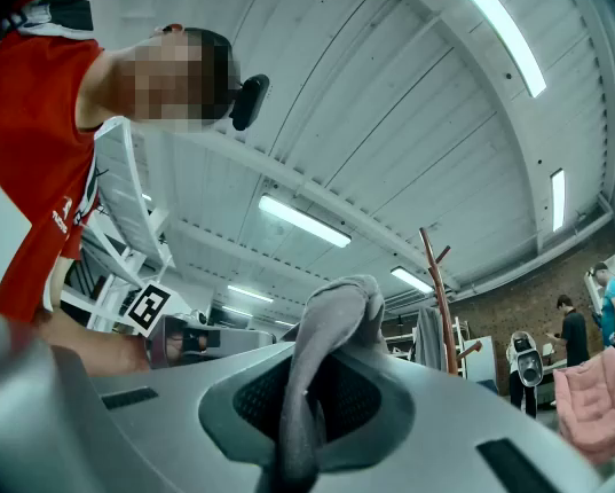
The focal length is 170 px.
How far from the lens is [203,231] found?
9.886 feet

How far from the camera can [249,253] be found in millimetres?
3309

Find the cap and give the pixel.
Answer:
(331, 323)

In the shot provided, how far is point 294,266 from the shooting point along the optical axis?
11.698ft

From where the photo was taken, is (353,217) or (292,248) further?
(292,248)

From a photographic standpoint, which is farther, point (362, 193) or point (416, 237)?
point (416, 237)

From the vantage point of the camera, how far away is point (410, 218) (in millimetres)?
2111

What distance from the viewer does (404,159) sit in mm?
1531

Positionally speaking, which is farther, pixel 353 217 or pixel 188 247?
pixel 188 247

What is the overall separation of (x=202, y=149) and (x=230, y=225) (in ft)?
4.299

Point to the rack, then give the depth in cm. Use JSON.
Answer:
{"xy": [442, 289], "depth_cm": 54.5}

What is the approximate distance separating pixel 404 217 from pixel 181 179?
3198 mm

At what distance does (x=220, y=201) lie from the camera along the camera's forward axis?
7.889 feet

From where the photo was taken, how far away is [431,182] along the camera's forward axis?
1643 millimetres

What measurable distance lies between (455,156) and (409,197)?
2.296ft

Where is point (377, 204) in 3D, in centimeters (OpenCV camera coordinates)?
(87.3, -52.7, 204.0)

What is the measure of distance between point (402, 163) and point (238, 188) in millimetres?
2009

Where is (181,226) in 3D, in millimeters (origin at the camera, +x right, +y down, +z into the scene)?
(-2379, -380, 2870)

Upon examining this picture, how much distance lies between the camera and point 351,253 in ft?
9.676
